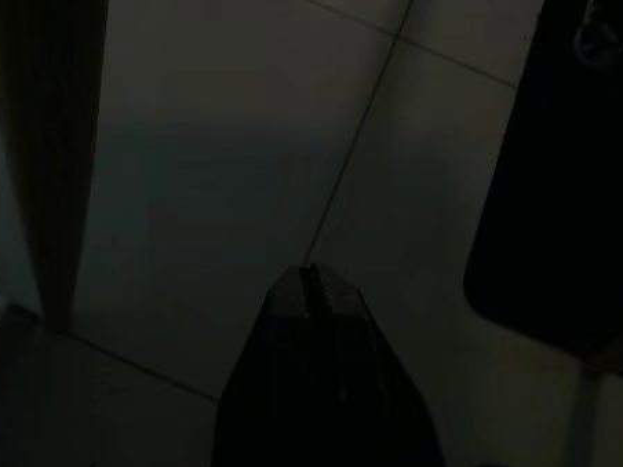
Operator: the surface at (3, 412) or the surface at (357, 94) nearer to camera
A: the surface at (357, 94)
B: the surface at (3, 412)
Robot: B
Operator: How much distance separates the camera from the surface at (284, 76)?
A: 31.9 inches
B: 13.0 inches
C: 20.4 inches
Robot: A
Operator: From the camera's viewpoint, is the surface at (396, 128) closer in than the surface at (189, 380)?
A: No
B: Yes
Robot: A
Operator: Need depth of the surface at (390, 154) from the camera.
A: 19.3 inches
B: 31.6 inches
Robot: B
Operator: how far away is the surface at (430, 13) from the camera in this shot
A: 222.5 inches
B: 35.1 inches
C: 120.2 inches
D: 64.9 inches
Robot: B
